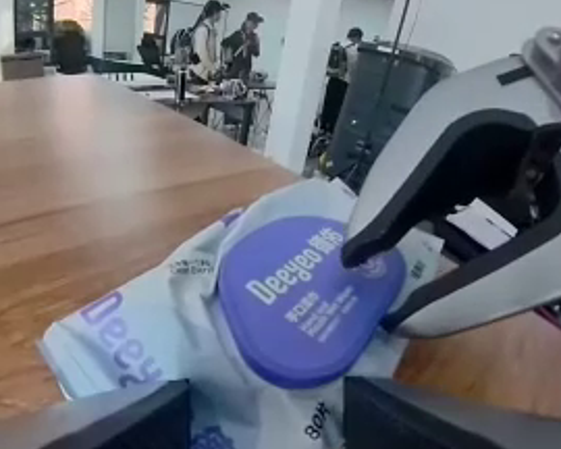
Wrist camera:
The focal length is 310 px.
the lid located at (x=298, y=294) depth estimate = 13 cm
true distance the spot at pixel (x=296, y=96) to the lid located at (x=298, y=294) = 213 cm
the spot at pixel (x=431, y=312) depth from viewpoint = 11 cm
